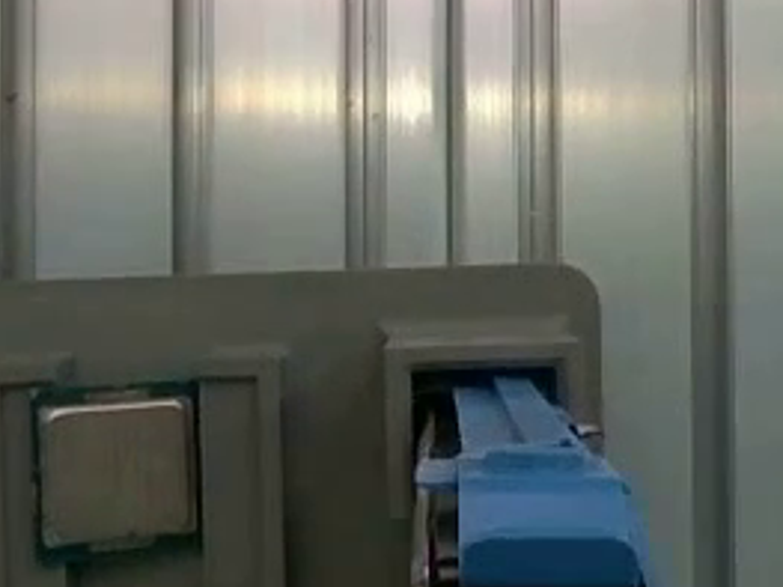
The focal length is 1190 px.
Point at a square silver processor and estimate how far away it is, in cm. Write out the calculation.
Pixel: (117, 454)
Edges: (40, 472), (192, 472)
Size in pixels = 192 - 40 = 152 px
True size ≈ 3.2 cm
Depth = focal length × true size / size in pixels = 1190 × 3.2 / 152 = 25.1 cm
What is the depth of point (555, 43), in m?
0.276
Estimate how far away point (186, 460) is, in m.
0.258
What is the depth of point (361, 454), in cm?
26.3
